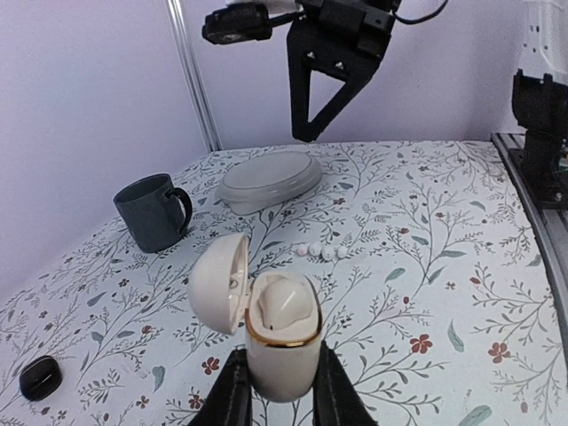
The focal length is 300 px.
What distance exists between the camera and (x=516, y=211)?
11.67 inches

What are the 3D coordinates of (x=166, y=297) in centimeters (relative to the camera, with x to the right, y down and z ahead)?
(-12.9, 10.0, 31.4)

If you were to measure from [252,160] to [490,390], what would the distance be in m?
0.52

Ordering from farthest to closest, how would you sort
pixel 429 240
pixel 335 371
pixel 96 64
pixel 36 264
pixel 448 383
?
pixel 96 64 → pixel 36 264 → pixel 429 240 → pixel 448 383 → pixel 335 371

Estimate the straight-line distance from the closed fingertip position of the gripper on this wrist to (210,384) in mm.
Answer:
153

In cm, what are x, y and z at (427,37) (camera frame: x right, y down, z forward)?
(29.2, -34.3, 49.3)

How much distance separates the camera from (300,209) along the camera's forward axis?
425 millimetres

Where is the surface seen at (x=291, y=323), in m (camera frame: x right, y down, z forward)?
(0.003, 0.030, 0.077)

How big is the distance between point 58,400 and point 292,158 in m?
0.50

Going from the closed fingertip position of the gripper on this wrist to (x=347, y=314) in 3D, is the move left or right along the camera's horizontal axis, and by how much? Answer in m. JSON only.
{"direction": "right", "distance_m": 0.056}

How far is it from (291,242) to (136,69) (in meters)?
0.58

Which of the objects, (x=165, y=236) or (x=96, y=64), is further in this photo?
(x=96, y=64)

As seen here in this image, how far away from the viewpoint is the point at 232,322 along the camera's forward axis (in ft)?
0.25

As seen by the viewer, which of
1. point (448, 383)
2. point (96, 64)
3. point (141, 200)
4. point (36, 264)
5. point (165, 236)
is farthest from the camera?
point (96, 64)

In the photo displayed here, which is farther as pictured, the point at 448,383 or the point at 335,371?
the point at 448,383

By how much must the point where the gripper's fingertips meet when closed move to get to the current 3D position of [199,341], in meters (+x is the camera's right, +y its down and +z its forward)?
(-0.075, 0.068, 0.157)

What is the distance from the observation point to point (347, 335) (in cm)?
22.5

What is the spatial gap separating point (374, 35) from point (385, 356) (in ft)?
0.74

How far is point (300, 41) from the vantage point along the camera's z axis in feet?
0.60

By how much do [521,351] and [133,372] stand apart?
322 mm

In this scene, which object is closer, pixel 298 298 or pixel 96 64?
pixel 298 298

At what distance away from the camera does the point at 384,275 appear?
0.27 metres

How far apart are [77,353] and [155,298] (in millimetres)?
114

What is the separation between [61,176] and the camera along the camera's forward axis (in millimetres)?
486

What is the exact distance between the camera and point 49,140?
17.92 inches

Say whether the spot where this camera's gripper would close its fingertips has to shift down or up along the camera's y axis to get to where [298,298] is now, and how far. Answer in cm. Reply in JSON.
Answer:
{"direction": "up", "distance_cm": 2.7}

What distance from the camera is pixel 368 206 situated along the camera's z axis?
392 mm
